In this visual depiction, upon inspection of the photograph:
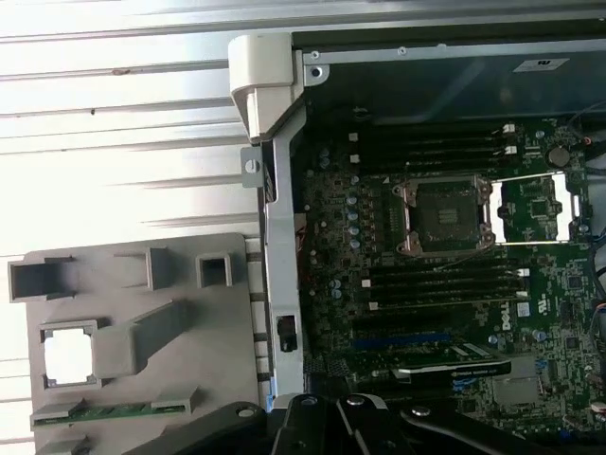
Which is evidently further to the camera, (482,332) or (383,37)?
(482,332)

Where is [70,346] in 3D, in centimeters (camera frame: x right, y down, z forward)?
(-21.7, 10.7, 34.6)

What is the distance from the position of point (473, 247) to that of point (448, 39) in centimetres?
20.9

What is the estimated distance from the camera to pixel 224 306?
1.201 feet

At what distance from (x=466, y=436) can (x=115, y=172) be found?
14.93 inches

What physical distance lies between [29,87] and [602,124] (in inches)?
23.25

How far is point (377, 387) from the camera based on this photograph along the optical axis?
1.146 ft

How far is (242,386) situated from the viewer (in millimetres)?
364

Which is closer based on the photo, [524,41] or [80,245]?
[524,41]

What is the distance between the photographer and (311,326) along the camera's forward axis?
35.4 cm

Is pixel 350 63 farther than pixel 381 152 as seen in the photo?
No

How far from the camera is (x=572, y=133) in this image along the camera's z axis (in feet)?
1.204

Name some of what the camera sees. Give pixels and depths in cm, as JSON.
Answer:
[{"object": "cpu", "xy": [69, 355], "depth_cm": 34.5}, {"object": "socket", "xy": [445, 216], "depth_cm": 35.9}]

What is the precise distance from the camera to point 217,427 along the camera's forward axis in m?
0.097

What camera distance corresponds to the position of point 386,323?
35.4 cm

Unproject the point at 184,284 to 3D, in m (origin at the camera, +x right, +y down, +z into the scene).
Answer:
(-0.116, 0.051, 0.366)

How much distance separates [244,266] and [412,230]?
166 mm

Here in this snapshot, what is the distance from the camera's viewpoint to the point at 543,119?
369 mm
